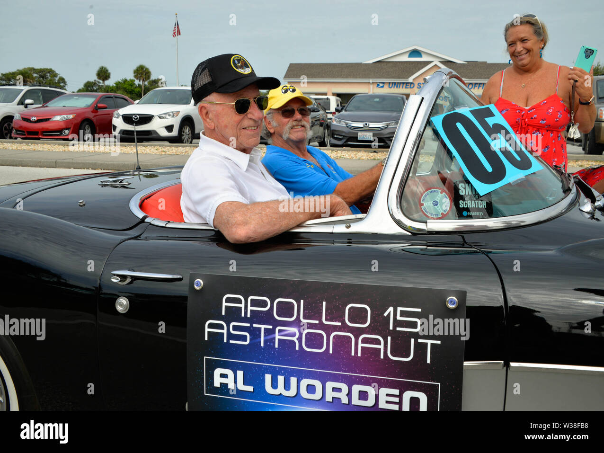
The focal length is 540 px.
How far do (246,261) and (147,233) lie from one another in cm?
45

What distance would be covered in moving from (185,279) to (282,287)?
31 cm

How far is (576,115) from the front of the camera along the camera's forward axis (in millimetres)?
3223

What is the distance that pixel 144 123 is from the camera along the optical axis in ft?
41.2

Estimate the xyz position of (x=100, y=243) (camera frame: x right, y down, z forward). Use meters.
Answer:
(-0.68, 0.06, 1.81)

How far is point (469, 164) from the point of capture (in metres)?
1.87

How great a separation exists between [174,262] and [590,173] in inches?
78.9

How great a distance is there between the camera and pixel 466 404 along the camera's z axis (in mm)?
1450

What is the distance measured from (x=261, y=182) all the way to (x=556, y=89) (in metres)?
1.99

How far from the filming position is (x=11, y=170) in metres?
9.82

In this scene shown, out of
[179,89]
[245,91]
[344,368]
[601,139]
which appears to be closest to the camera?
[344,368]

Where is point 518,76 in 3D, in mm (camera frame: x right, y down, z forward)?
(1324, -915, 3307)

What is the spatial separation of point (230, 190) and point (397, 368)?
35.3 inches

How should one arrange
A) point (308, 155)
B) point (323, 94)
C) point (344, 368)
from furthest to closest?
point (323, 94) > point (308, 155) > point (344, 368)

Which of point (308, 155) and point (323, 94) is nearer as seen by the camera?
point (308, 155)

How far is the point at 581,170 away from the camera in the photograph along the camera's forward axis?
278 centimetres

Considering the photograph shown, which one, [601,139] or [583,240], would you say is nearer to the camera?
[583,240]

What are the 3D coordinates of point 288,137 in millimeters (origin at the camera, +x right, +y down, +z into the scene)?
(-73, -484, 2950)

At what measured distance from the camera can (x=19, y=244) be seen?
1786mm

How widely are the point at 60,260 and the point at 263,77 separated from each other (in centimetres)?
109

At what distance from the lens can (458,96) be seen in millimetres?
2113

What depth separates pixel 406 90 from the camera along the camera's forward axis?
3972cm

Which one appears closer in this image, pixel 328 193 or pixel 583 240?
pixel 583 240
